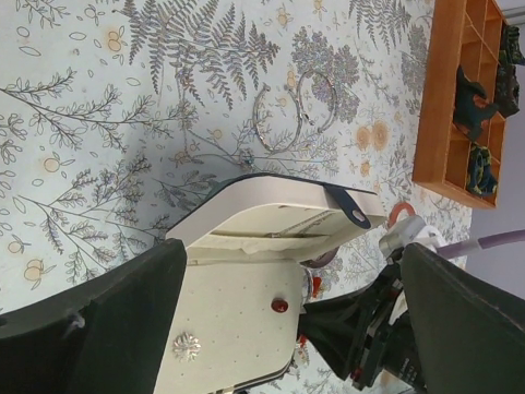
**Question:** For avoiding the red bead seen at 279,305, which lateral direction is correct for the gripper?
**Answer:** right

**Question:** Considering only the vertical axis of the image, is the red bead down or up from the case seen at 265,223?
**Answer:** down

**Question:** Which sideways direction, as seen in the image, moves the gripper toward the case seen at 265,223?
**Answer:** left

